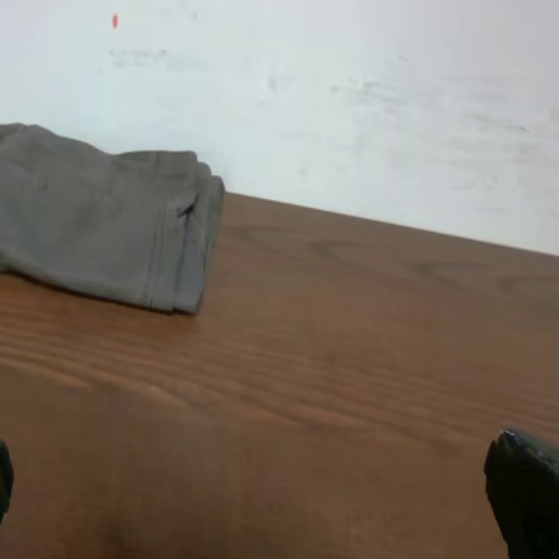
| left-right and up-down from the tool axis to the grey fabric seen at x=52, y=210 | left: 17.1 cm and down: 6.4 cm |
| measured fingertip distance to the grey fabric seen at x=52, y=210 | 38.9 cm |
